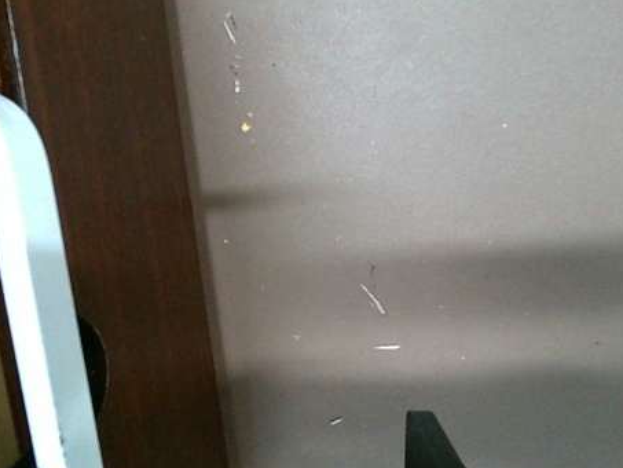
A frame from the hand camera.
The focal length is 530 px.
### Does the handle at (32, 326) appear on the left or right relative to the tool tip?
Looks like left.

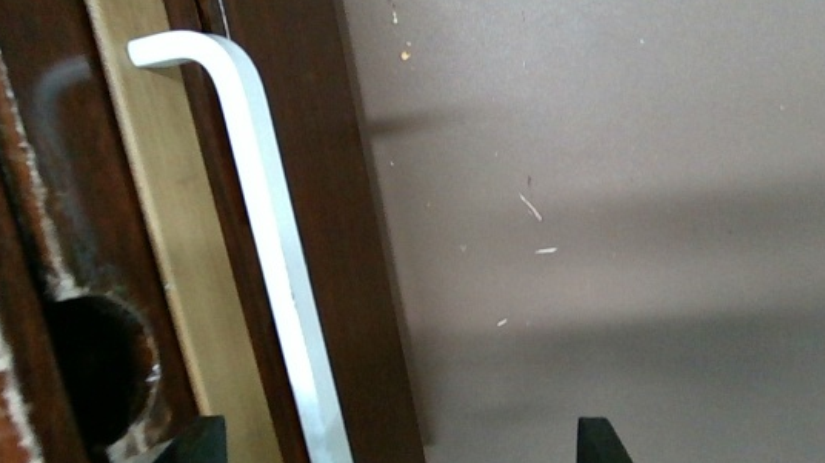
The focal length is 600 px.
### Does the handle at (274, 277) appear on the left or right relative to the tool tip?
Looks like left.

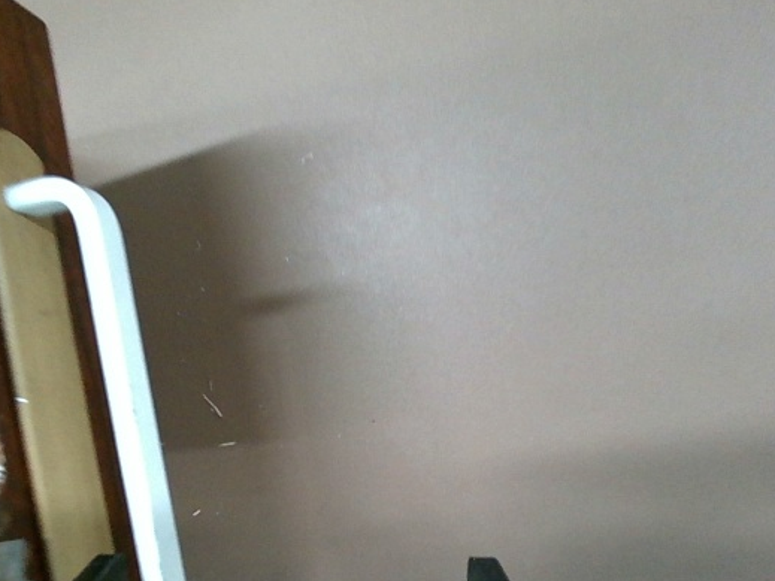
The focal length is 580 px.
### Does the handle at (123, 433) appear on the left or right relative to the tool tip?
Looks like left.

